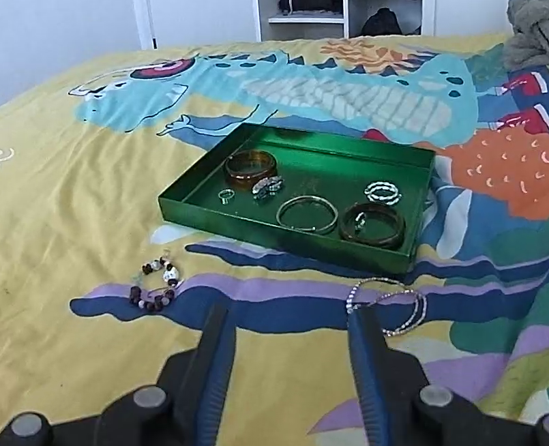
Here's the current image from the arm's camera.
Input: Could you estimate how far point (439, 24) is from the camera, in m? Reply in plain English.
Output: Estimated at 1.41 meters.
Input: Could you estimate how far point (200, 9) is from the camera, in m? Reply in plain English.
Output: Estimated at 2.34 meters.
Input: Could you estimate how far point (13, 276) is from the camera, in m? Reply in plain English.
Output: Estimated at 0.45 meters.
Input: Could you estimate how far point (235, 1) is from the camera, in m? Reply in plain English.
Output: Estimated at 2.22 meters.
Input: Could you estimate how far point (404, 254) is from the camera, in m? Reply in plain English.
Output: Estimated at 0.39 meters.
